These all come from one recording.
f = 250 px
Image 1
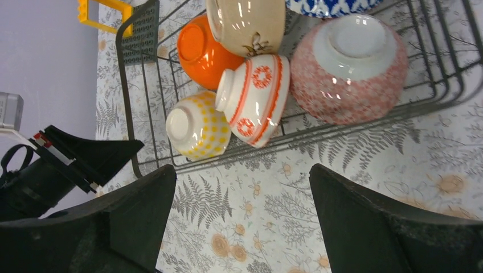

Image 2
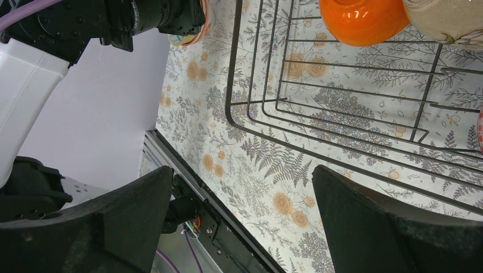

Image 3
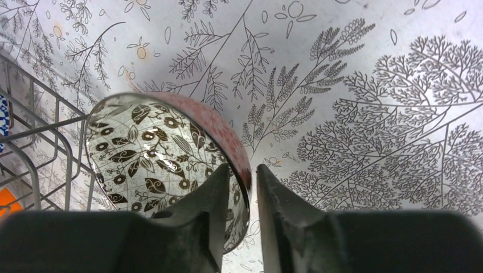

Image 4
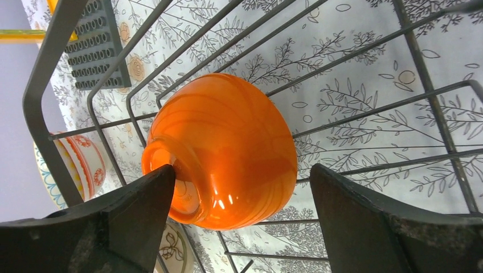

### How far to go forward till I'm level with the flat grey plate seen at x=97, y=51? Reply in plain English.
To be level with the flat grey plate seen at x=97, y=51, the gripper must still advance 18.3 centimetres.

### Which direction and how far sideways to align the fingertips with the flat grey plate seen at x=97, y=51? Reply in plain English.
I need to move sideways to line up with the flat grey plate seen at x=97, y=51, and the move is 17.3 centimetres to the left.

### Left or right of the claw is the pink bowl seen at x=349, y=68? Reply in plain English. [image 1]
Compared with the jaws, the pink bowl seen at x=349, y=68 is off to the right.

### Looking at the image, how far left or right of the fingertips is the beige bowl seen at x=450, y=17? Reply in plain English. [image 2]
Centering the tool tip on the beige bowl seen at x=450, y=17 calls for a sideways translation of 15.0 centimetres to the right.

